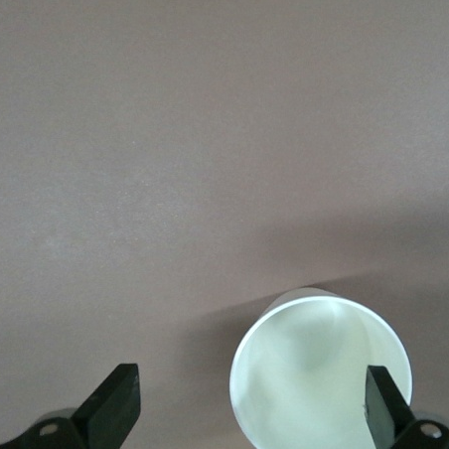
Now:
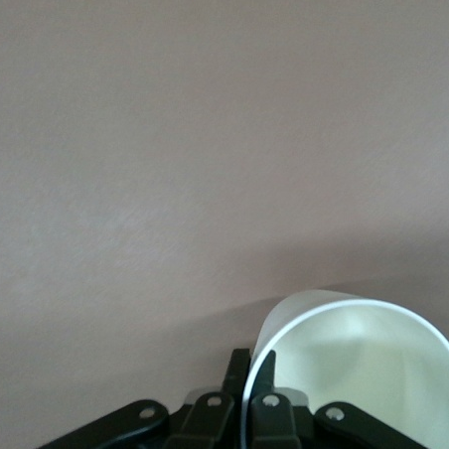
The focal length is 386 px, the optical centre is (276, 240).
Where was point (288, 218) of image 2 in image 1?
[291, 166]
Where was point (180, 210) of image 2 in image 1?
[190, 164]
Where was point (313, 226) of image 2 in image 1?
[315, 174]
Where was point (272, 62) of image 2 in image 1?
[269, 17]
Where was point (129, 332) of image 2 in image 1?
[151, 279]
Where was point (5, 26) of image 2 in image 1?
out of view
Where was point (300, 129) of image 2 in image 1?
[298, 82]
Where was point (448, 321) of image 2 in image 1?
[445, 256]
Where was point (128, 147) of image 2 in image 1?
[138, 107]
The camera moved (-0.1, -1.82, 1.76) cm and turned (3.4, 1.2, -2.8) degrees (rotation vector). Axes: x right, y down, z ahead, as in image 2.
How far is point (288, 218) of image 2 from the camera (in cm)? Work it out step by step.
Same point in image 1: (291, 166)
Lens distortion: small
Without the rotation = (291, 166) rotated by (-3.4, -1.2, 2.8) degrees = (286, 190)
Shift in y = 190 - 218 = -28 px
Pixels from centre = 190 - 240 = -50 px
Depth = (focal length * move down - pixels from centre * move ahead) / shift = (386 * (-1.82) - (-50) * 1.76) / (-28) = (-702.52 - (-88)) / (-28) = -614.52 / (-28) = 21.9 cm
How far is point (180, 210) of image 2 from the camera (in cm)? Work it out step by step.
Same point in image 1: (190, 164)
Lens distortion: small
Without the rotation = (190, 164) rotated by (-3.4, -1.2, 2.8) degrees = (186, 183)
Shift in y = 183 - 210 = -27 px
Pixels from centre = 183 - 240 = -57 px
Depth = (focal length * move down - pixels from centre * move ahead) / shift = (386 * (-1.82) - (-57) * 1.76) / (-27) = (-702.52 - (-100.32)) / (-27) = -602.2 / (-27) = 22.3 cm
